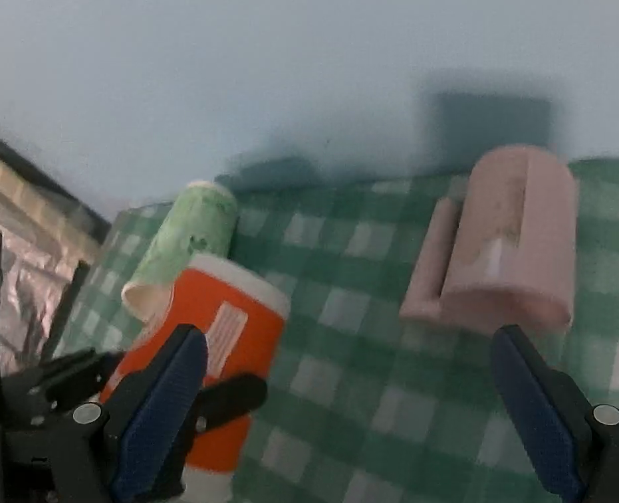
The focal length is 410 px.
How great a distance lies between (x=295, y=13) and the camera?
0.744 ft

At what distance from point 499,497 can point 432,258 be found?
0.16m

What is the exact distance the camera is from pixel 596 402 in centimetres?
17.3

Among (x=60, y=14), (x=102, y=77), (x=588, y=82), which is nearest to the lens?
(x=588, y=82)

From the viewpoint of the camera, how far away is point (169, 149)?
0.42 metres

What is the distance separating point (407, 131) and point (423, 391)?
0.18 metres

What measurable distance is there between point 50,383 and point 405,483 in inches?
7.62

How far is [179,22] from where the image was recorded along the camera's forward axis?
0.26 metres

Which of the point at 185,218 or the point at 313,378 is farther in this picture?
the point at 185,218

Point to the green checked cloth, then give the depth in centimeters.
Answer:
[399, 422], 23.3 centimeters

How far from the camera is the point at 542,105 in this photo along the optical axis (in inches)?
8.79

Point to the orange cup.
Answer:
[212,357]

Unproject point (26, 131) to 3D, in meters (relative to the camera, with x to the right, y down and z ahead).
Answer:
(-0.434, -0.169, 0.494)

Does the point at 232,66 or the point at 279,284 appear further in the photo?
the point at 279,284

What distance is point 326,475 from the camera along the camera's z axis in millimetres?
237

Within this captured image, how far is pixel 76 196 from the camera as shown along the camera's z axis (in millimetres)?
647

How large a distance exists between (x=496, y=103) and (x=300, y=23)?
139 mm

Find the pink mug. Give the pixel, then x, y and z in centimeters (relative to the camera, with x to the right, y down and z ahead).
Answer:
(511,237), at (9.6, -0.6, 17.9)

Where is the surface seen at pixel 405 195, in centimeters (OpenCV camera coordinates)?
(7.7, -4.5, 32.0)

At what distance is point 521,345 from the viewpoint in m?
0.09
